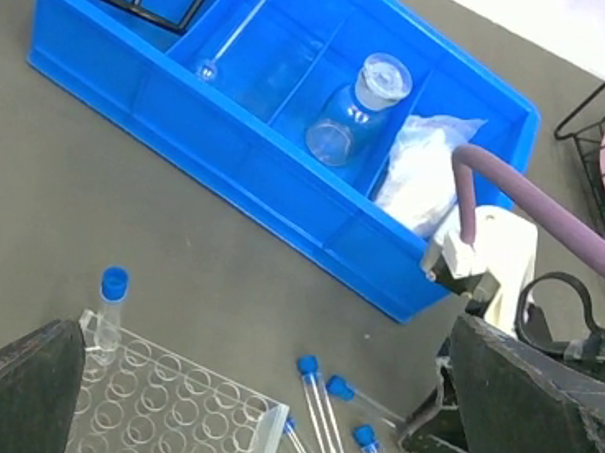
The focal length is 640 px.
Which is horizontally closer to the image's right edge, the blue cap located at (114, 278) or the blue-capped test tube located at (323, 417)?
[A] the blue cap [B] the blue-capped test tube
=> B
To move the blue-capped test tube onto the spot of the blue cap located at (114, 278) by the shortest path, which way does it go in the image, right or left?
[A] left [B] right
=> A
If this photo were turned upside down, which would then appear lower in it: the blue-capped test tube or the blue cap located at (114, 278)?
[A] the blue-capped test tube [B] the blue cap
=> B
